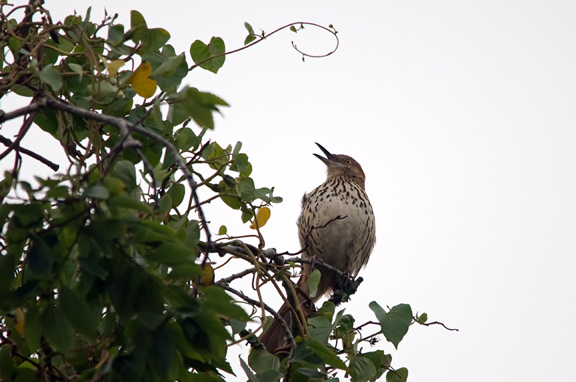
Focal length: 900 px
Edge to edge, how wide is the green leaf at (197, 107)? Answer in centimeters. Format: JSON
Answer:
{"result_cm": 3.3}
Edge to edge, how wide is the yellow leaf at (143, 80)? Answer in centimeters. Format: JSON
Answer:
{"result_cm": 2.8}
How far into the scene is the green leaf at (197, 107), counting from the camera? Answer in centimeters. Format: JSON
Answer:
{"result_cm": 88.3}
